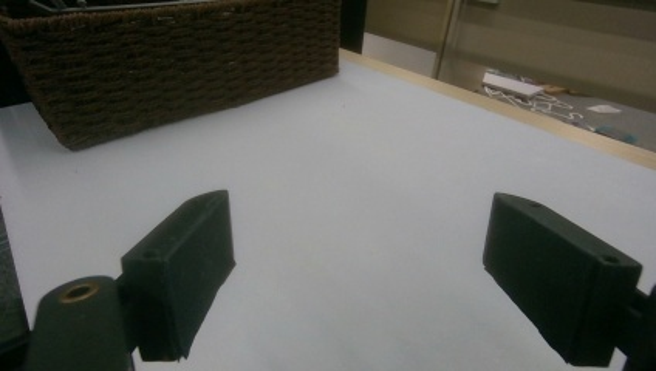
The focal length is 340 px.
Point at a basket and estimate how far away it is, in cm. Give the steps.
Location: (178, 70)
Edges: (20, 75), (334, 75)
Apparent size = 334 - 20 = 314 px
True size: about 36.7 cm
Depth = focal length * true size / apparent size = 340 * 36.7 / 314 = 39.7 cm
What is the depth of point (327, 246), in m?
0.251
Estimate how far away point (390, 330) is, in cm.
20.1
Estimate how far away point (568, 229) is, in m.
0.078
